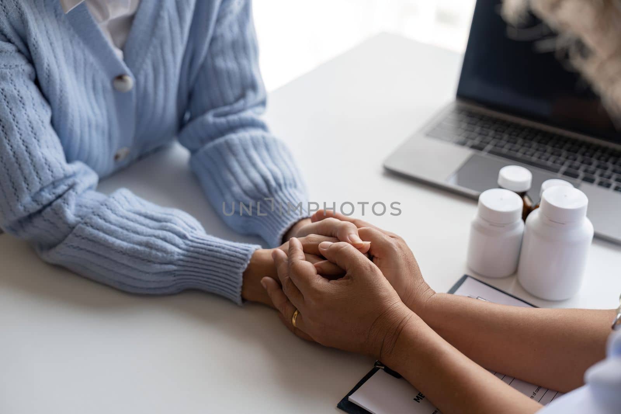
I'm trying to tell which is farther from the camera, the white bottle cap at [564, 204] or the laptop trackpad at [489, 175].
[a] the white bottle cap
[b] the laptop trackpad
[b] the laptop trackpad

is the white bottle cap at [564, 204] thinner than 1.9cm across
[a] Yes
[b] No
[b] No

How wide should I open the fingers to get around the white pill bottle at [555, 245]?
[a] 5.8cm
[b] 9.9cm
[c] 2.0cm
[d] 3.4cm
[a] 5.8cm

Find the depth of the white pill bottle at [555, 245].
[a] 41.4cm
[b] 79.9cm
[b] 79.9cm

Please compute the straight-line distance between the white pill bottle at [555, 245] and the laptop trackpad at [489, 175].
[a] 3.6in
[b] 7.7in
[b] 7.7in

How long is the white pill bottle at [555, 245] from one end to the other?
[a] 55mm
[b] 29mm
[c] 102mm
[c] 102mm

